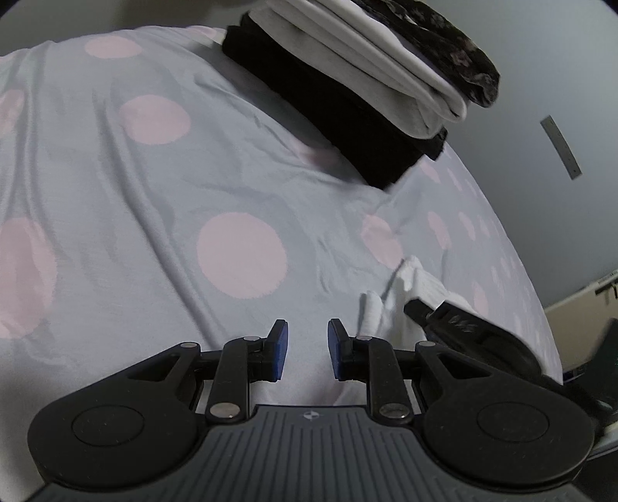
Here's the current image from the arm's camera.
Query: I want to know how far the surface at 320,321 is from the camera.
Result: Close to 22.5 centimeters.
Query: How far into the scene is the surface at 173,332, counting from the camera?
Result: That's 15.5 centimeters.
Query: Is the surface at 309,115 more than 50 centimeters from where the picture was taken?
Result: No.
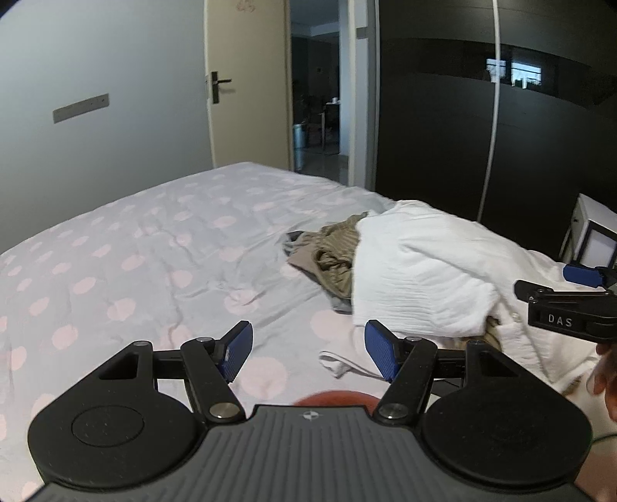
Query: I want to know how far the surface at 454,161 is from the camera.
Result: Close to 151.4 centimeters.
Query: How far into the scene is the surface at 510,190, counting from the camera?
Result: That's 132.3 centimeters.
Query: Is the surface at 403,370 more than 5 centimeters from where the picture was taken?
Result: Yes.
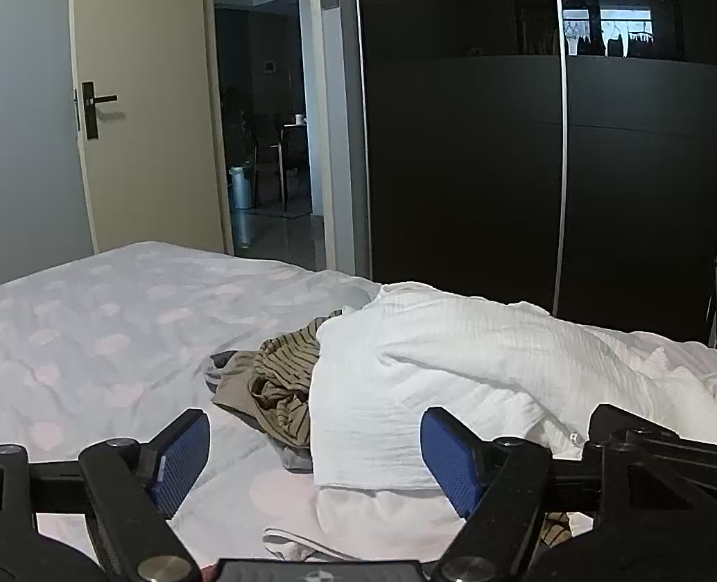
Query: I want to know how far the surface at 695,262 is from the camera.
Result: Close to 143.5 centimeters.
Query: How far into the scene is the surface at 489,553, counting from the camera?
Result: That's 6.7 centimeters.
Query: Is the surface at 639,50 more than 60 centimeters from where the picture was taken?
Result: Yes.
